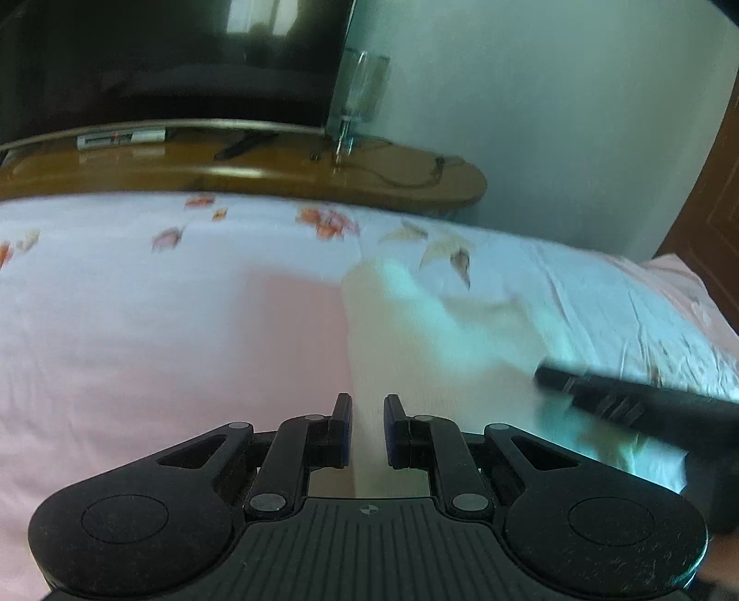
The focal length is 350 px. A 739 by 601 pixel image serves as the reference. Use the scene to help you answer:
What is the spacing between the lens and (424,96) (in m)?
0.87

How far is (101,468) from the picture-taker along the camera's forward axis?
0.423 feet

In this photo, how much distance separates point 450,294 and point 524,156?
3.316ft

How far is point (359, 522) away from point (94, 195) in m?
0.46

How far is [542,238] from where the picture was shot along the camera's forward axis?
1.28m

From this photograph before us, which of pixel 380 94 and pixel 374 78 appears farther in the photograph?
pixel 380 94

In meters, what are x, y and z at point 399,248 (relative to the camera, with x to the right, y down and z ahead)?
(0.031, -0.074, 0.354)

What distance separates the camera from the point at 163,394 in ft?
0.57

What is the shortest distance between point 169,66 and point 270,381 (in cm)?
76.8

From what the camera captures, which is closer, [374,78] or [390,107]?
[374,78]

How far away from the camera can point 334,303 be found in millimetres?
272

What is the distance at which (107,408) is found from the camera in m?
0.15

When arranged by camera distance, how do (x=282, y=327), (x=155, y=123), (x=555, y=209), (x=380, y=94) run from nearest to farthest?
(x=282, y=327), (x=155, y=123), (x=380, y=94), (x=555, y=209)

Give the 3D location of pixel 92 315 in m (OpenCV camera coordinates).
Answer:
(-0.204, -0.002, 0.193)

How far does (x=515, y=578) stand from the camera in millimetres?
39

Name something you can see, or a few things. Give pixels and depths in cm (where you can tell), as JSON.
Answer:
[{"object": "wooden shelf", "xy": [259, 178], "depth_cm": 60.5}, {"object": "dark television", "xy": [153, 56]}]

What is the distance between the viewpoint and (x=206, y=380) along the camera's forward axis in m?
0.19

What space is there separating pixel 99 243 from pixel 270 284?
18.5 centimetres
